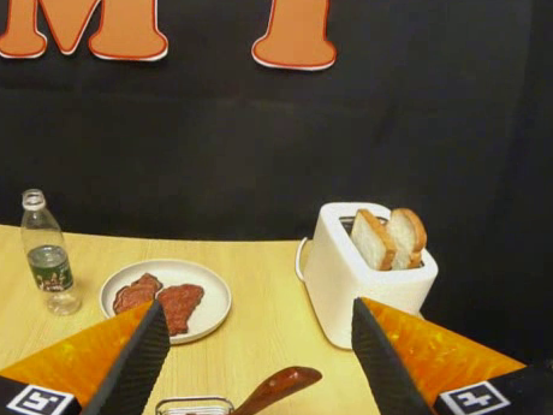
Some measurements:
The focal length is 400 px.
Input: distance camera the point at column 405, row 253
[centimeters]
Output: Its depth is about 48.0 centimeters.
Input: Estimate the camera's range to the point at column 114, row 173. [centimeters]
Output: 77.6 centimeters from the camera.
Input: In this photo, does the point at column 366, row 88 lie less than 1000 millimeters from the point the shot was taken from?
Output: Yes
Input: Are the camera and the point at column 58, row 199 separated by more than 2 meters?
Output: No
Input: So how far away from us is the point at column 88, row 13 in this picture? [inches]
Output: 22.8 inches from the camera.
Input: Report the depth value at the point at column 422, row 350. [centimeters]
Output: 11.3 centimeters from the camera.
